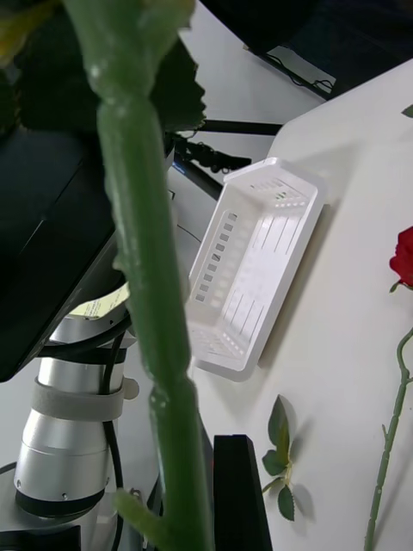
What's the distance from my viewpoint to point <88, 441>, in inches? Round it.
Approximately 10 inches.
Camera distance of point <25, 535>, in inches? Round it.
9 inches or so.
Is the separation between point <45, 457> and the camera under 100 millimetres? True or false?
False
